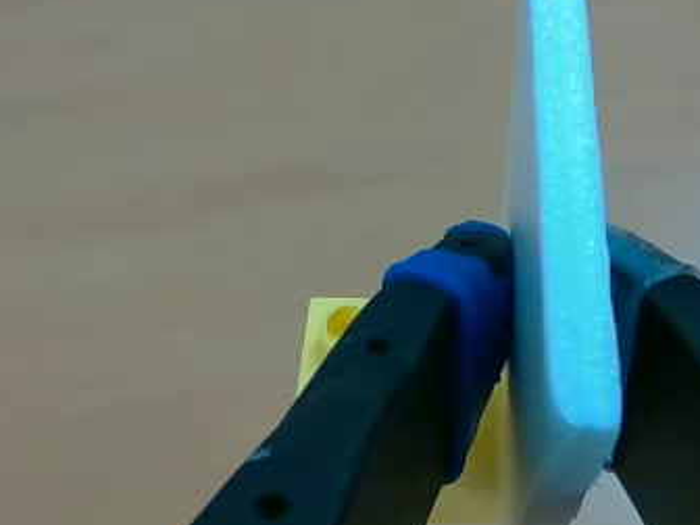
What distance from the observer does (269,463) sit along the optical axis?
0.074 meters

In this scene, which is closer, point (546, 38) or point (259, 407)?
point (546, 38)

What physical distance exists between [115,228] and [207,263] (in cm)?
3.5

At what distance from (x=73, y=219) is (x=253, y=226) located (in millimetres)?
58

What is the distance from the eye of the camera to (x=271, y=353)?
9.12 inches

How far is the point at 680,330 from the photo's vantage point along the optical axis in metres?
0.088

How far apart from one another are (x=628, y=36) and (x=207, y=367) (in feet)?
0.595

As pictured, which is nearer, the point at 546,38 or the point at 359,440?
the point at 359,440

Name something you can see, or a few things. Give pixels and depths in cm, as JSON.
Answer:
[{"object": "white card", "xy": [559, 123], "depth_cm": 9.0}]

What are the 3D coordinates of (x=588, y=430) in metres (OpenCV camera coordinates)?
(0.022, 0.015, 0.074)

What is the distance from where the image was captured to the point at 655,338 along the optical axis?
0.094 m

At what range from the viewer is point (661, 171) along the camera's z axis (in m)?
0.244

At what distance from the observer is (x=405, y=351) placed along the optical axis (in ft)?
0.292

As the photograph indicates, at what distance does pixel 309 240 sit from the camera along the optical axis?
0.251 meters

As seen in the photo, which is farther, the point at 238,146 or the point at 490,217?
the point at 238,146

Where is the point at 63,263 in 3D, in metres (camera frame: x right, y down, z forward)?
(-0.085, 0.000, 0.261)

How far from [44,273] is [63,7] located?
130mm

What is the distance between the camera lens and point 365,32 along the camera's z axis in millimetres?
300
